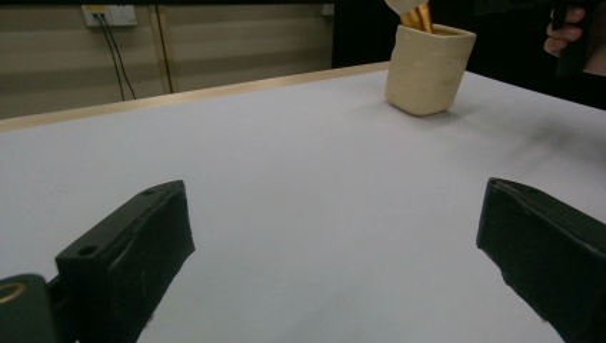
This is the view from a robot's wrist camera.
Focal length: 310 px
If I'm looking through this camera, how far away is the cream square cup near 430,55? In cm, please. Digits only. 38
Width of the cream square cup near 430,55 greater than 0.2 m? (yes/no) No
